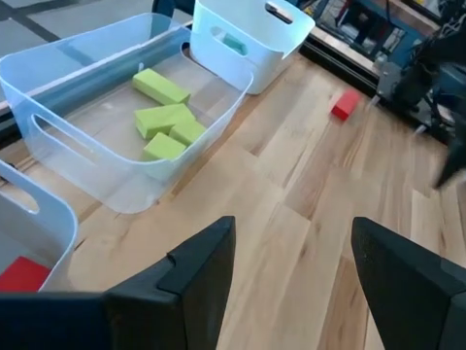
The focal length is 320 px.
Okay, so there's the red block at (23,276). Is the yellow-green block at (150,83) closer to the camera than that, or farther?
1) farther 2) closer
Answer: 1
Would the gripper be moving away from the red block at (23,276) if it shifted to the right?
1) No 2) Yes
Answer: 2
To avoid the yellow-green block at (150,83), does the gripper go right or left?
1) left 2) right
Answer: 2
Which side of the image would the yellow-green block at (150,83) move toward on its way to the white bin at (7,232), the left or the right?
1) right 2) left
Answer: 2
